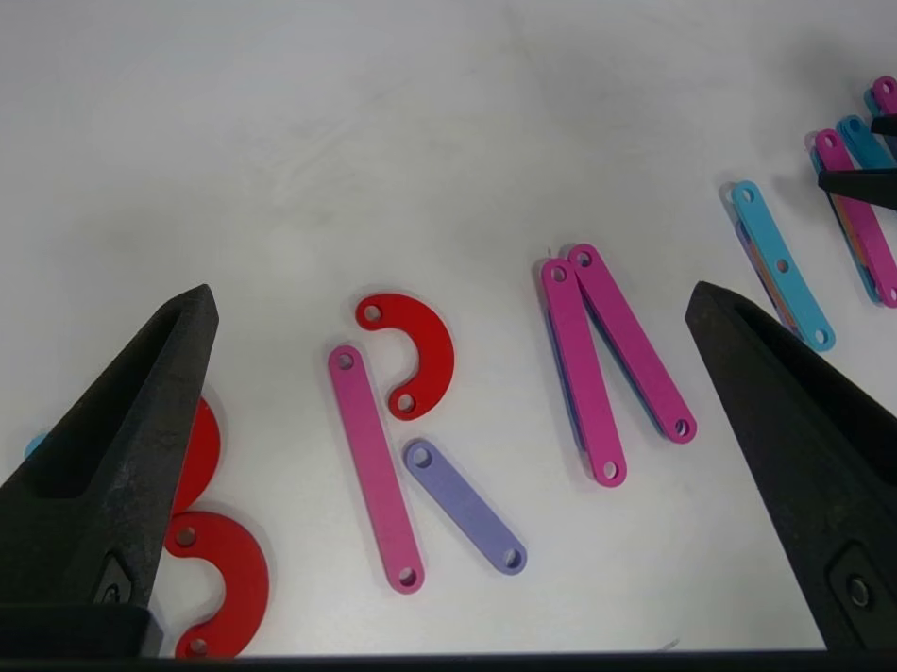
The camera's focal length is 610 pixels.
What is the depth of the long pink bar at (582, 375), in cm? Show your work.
Actual span ≈ 12.9 cm
Edges: (552, 260), (611, 486)
Apparent span = √((611 - 552)² + (486 - 260)²) = 234 px
Depth = focal length · actual span / apparent span = 610 · 12.9 / 234 = 33.6 cm
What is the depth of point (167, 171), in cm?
31.7
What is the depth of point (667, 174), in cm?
38.9
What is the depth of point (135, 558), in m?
0.09
